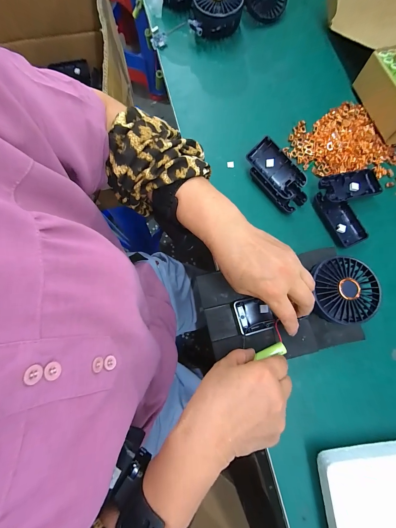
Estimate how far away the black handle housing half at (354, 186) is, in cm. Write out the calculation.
Opposite edges: (319, 189), (377, 178)
True span ≈ 9.2 cm
Apparent span = √((377 - 319)² + (189 - 178)²) = 59 px
Focal length ≈ 230 px
Depth = focal length · true span / apparent span = 230 · 9.2 / 59 = 35.9 cm
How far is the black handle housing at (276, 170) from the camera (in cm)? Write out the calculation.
Opposite edges: (251, 150), (303, 204)
True span ≈ 11.6 cm
Apparent span = √((303 - 251)² + (204 - 150)²) = 75 px
Depth = focal length · true span / apparent span = 230 · 11.6 / 75 = 35.6 cm
